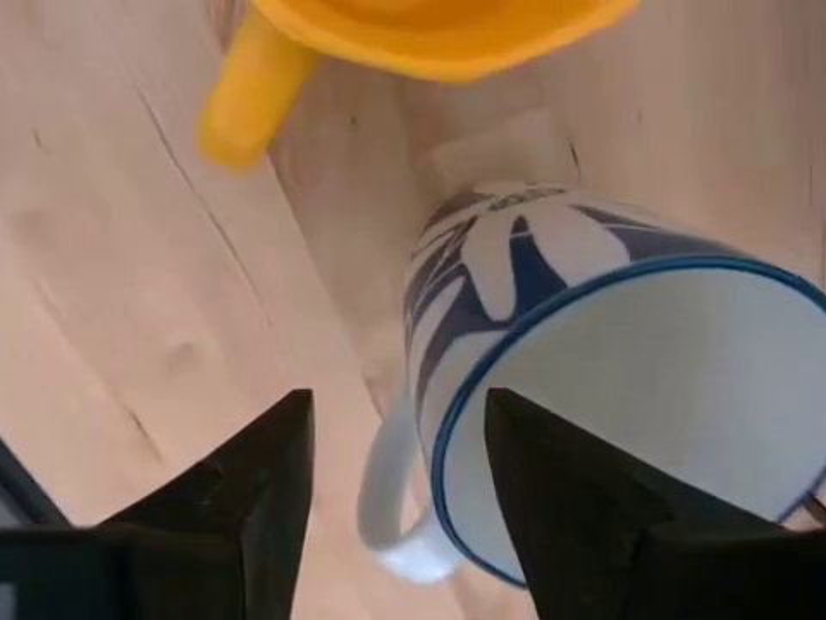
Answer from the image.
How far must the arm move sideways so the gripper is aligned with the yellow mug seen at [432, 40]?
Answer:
0.1 inches right
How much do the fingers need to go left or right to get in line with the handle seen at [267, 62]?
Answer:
1.0 inches left
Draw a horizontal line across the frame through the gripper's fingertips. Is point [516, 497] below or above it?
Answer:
Below
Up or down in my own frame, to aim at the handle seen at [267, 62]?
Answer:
Up
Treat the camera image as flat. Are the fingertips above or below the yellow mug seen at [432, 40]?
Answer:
Below
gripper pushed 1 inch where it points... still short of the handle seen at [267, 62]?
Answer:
Nope
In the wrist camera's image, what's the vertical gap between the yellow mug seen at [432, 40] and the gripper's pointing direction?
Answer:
2.6 inches up
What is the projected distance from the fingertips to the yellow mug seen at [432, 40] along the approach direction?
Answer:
0.4 inches
